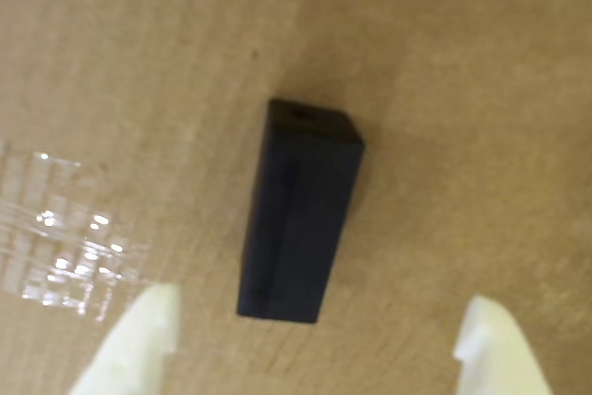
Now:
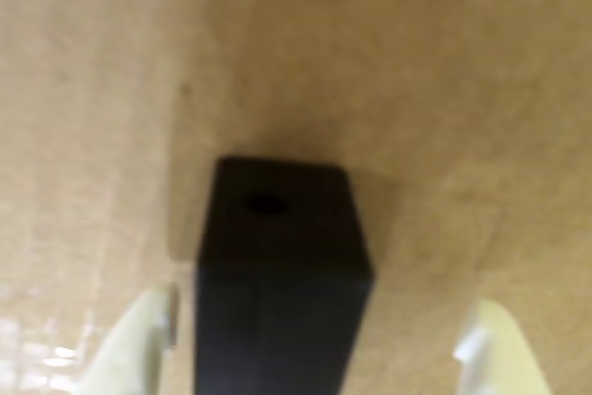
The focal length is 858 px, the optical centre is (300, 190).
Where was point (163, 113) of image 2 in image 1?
[239, 68]
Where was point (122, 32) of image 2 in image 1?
[224, 15]
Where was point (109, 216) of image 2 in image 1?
[193, 137]
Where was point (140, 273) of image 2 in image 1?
[205, 181]
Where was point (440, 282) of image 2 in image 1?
[402, 203]
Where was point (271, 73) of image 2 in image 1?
[308, 47]
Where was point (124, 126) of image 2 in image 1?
[214, 75]
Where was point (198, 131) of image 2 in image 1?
[259, 82]
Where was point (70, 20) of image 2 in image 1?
[194, 5]
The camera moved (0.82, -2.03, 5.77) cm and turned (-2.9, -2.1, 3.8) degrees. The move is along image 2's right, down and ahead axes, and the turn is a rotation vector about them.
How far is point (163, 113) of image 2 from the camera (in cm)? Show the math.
Same point in image 1: (239, 68)
Lens distortion: small
Corrected for the turn = (239, 68) rotated by (2.9, 2.1, -3.8) degrees = (261, 27)
Parallax in x = 261 - 163 = 98 px
Pixels from centre = 261 - 300 = -39 px
Depth = (focal length * move right - pixels from centre * move ahead) / parallax = (858 * 0.82 - (-39) * 5.77) / 98 = (703.56 - (-225.03)) / 98 = 928.59 / 98 = 9.5 cm
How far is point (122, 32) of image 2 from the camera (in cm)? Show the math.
Same point in image 1: (224, 15)
Lens distortion: small
Corrected for the turn = (224, 15) rotated by (2.9, 2.1, -3.8) degrees = (242, -26)
Parallax in x = 242 - 122 = 120 px
Pixels from centre = 242 - 300 = -58 px
Depth = (focal length * move right - pixels from centre * move ahead) / parallax = (858 * 0.82 - (-58) * 5.77) / 120 = (703.56 - (-334.66)) / 120 = 1038.22 / 120 = 8.7 cm
